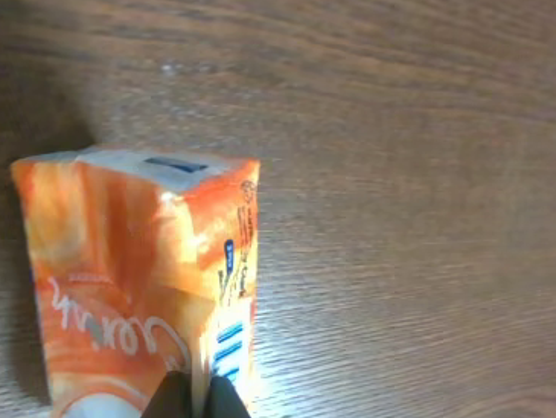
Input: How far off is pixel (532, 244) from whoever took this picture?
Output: It's about 27.2 cm away.
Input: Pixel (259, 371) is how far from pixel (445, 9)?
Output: Looks like 14.7 cm.
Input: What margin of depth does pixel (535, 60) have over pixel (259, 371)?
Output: Roughly 6.8 cm.
